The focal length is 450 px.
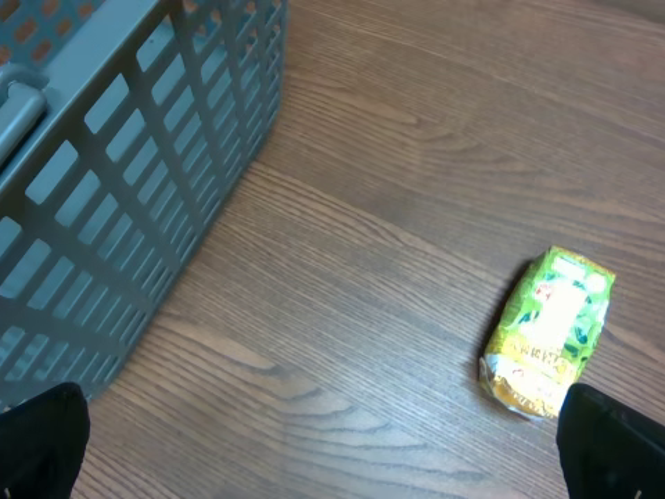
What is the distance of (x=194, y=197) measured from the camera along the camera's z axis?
31.5 cm

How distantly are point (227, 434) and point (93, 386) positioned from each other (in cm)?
10.8

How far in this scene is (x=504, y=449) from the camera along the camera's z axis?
0.36 m

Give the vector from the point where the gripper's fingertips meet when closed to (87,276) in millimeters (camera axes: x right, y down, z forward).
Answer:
(-124, -20, 135)

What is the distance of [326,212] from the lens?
0.42 metres

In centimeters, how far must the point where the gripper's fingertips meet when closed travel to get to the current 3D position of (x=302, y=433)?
28.3

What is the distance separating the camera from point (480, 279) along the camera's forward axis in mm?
407

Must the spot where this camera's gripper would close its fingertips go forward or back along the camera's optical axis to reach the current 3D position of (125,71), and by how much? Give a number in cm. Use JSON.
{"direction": "forward", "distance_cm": 8.3}

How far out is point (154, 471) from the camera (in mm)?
340

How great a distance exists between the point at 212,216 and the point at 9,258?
0.22 metres

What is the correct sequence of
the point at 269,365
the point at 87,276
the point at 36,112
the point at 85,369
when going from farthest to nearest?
the point at 269,365
the point at 85,369
the point at 87,276
the point at 36,112

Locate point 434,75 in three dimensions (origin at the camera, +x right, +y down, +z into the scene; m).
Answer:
(0.109, -0.187, 0.486)

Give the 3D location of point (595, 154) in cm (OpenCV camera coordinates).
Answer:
(26.3, -9.5, 45.9)

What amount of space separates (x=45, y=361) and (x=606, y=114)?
541 millimetres

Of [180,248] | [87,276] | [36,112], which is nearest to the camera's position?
[36,112]

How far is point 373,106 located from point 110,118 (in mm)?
331

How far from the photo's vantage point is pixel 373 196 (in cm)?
43.2

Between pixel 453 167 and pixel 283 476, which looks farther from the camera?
pixel 453 167

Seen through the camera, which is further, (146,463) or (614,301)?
(614,301)

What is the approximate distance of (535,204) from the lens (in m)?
0.44

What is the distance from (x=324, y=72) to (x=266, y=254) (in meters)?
0.21

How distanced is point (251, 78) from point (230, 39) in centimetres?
5.8

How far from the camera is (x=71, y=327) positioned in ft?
0.79

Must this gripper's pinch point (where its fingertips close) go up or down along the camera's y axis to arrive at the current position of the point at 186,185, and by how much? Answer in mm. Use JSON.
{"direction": "up", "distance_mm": 76}

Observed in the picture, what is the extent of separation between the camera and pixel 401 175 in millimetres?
441

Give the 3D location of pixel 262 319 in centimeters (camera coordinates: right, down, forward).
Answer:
(-6.1, 6.0, 38.6)

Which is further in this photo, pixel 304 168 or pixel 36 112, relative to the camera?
pixel 304 168
